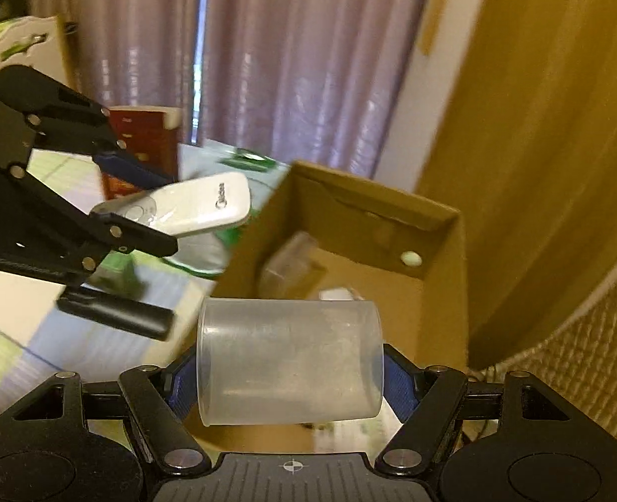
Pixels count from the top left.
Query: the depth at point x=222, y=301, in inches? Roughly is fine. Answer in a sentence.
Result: The camera is 5 inches from point x=222, y=301.
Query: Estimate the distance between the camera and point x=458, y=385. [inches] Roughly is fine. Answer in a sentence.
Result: The depth is 3 inches.
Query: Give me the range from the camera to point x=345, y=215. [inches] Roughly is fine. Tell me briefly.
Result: 18 inches, roughly.
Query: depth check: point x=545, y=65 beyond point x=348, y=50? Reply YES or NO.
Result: NO.
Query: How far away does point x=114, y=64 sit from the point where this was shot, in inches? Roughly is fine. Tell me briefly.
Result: Somewhere near 52 inches.
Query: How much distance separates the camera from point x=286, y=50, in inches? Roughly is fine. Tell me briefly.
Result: Close to 49 inches.
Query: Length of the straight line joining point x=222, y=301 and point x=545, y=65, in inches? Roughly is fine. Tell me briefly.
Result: approx 22 inches
